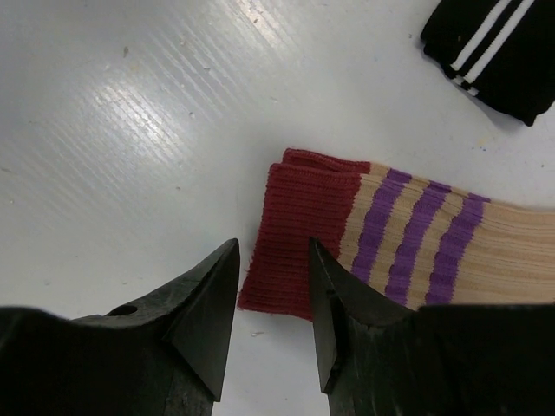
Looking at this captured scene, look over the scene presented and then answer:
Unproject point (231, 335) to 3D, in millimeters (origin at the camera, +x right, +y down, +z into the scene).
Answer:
(-28, 69, 182)

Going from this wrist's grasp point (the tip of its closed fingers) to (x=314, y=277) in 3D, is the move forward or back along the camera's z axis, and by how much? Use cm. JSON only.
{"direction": "back", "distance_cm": 2.1}

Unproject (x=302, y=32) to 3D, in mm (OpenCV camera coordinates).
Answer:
(7, -73, 142)

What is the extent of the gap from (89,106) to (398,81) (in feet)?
0.443

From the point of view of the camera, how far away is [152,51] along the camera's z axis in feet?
0.462

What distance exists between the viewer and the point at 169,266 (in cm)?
16.9

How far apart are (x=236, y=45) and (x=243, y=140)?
0.040 metres

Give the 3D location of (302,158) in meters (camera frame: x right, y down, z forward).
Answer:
(0.008, -0.021, 0.151)

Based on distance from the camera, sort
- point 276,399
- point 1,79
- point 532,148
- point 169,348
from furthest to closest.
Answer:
point 276,399, point 532,148, point 1,79, point 169,348

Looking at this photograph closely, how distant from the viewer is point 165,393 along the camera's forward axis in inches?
2.64

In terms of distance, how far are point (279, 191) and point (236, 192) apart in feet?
0.081

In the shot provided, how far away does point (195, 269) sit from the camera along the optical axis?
10.8 centimetres

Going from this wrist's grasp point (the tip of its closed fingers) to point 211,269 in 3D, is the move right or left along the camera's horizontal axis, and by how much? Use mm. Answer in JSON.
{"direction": "left", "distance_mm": 18}

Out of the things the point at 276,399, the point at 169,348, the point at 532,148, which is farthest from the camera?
the point at 276,399

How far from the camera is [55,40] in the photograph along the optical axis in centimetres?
13.8

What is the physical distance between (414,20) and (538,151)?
0.088m

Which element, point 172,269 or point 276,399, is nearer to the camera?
point 172,269

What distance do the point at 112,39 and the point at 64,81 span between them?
27mm

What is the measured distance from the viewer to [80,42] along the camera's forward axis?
138 millimetres

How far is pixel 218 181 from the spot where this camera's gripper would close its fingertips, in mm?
40

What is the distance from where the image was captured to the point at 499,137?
0.522 ft

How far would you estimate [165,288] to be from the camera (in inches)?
3.68

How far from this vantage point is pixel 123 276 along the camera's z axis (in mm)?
169

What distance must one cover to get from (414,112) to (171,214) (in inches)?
4.80

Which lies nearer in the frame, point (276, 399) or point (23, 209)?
point (23, 209)

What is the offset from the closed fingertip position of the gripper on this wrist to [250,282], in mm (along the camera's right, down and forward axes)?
(-11, 17, 10)

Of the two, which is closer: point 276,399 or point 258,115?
point 258,115
